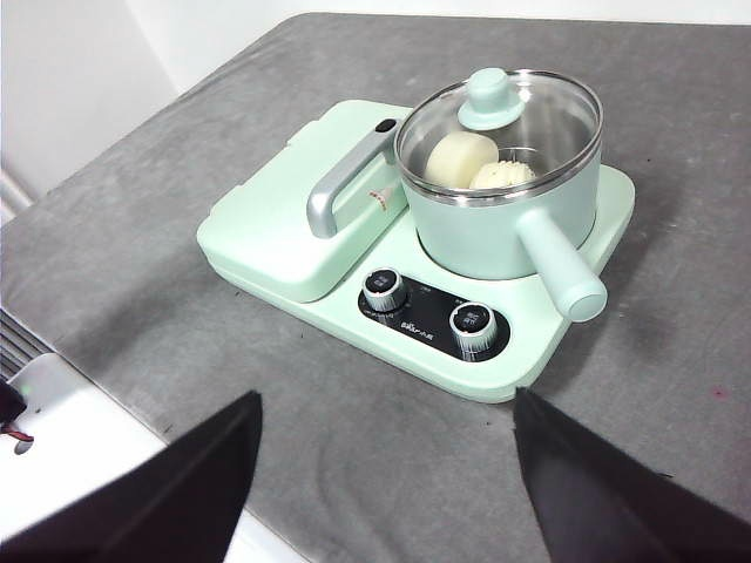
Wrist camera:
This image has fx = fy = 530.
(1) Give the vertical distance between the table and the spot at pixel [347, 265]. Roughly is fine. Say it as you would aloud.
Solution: Six centimetres
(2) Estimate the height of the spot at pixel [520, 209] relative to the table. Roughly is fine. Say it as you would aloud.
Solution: Thirteen centimetres
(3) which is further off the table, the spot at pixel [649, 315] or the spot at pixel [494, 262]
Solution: The spot at pixel [494, 262]
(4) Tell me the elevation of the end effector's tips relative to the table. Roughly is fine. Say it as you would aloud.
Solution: Twenty-seven centimetres
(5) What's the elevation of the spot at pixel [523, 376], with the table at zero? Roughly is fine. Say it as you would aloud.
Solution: Five centimetres
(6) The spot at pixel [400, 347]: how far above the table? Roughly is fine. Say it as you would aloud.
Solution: Five centimetres
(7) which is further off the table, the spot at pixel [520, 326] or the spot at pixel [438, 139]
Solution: The spot at pixel [438, 139]
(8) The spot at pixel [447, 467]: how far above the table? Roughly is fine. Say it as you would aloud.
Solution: Zero centimetres
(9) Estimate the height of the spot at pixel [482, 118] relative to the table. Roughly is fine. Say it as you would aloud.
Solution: Seventeen centimetres
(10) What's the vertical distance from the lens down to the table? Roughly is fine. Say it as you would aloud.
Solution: Thirty-eight centimetres
